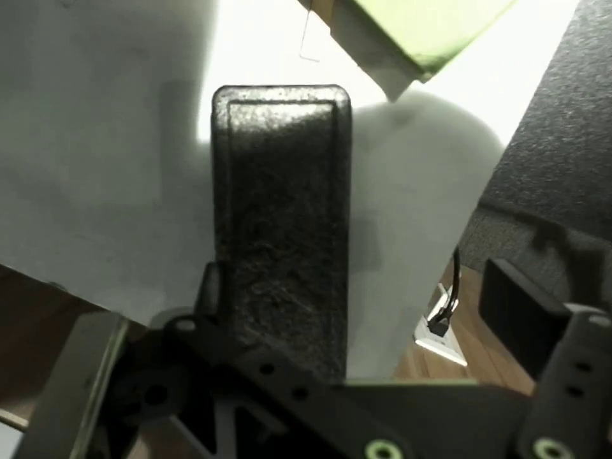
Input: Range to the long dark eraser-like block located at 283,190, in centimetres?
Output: 18.0 cm
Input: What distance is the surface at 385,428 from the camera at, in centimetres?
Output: 7.4 cm
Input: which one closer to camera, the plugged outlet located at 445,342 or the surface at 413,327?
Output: the surface at 413,327
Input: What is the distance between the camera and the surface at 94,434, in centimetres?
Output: 7.9 cm
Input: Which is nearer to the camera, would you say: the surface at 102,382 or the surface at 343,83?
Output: the surface at 102,382
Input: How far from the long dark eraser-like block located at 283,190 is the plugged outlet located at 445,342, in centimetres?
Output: 63.9 cm
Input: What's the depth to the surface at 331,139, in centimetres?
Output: 17.8 cm
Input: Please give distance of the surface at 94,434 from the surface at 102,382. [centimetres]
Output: 1.3 cm
